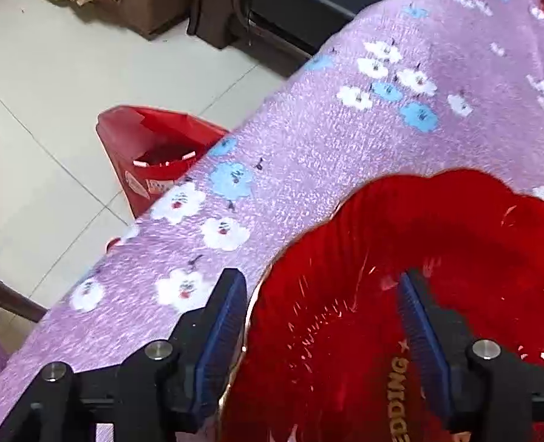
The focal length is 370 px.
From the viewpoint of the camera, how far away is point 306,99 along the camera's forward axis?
0.198 metres

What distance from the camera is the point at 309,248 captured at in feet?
0.400

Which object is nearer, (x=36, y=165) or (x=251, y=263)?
(x=251, y=263)

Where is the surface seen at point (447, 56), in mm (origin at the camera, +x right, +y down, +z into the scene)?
(133, -125, 243)

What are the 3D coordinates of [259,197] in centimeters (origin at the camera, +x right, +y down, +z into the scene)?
(-0.6, -1.1, 16.6)

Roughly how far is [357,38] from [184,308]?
0.688ft

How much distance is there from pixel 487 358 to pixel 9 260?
109.4 centimetres

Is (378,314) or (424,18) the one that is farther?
(424,18)

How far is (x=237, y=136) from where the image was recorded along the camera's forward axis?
0.603ft

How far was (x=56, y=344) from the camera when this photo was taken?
0.125m

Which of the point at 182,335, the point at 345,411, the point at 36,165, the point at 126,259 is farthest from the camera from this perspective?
the point at 36,165

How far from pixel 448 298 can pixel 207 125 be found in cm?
75.0

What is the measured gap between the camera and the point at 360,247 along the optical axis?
0.130 metres

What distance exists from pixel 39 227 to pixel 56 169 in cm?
18.6

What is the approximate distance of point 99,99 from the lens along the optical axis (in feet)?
3.562

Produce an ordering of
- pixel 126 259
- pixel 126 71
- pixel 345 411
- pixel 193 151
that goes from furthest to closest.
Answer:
pixel 126 71 > pixel 193 151 > pixel 126 259 > pixel 345 411

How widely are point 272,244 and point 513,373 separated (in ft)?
0.360

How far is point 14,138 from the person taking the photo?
38.59 inches

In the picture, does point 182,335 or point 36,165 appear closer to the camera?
point 182,335

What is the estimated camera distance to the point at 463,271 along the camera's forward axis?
148 millimetres

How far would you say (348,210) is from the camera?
0.127 metres

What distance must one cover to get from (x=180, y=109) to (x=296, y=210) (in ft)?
3.454

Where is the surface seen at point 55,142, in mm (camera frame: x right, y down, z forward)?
(-677, -216, 998)
